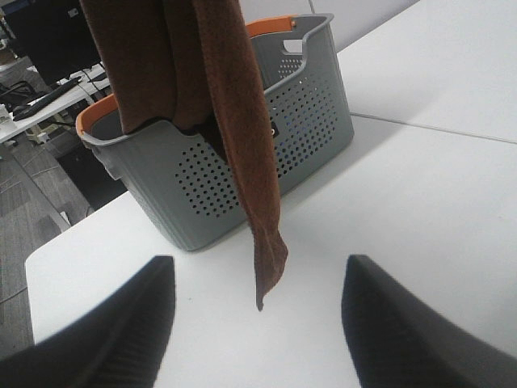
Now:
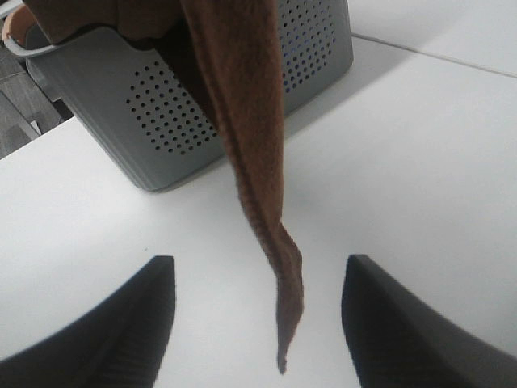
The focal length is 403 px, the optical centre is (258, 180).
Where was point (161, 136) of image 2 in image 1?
[201, 202]
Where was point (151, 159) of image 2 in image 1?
[192, 222]
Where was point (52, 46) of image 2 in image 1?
[126, 135]
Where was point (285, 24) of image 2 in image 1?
[296, 109]
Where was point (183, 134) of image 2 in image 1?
[218, 200]
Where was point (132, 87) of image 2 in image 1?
[180, 164]
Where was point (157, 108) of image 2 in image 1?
[198, 180]
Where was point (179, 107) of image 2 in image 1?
[215, 177]
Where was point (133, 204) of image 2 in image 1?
[177, 262]
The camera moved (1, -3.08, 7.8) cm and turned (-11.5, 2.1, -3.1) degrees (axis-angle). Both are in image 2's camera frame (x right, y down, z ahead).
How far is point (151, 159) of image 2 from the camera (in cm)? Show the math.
Match in image 1: (192, 222)
Lens distortion: small
Without the rotation = (192, 222) rotated by (11.5, -2.1, 3.1) degrees = (177, 137)
Disparity in x = 177 − 151 = 26 px
Pixels from centre = 177 − 258 = -81 px
Depth = (focal length × move right − pixels from centre × move ahead) / disparity = (403 × 1 − (-81) × 7.8) / 26 = (403 − (-631.8)) / 26 = 1034.8 / 26 = 39.8 cm
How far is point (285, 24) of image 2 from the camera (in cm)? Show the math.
Match in image 1: (296, 109)
Lens distortion: small
Without the rotation = (296, 109) rotated by (11.5, -2.1, 3.1) degrees = (289, 24)
Disparity in x = 289 − 285 = 4 px, too small to triangulate
Depth by eye ≈ 40.0 cm
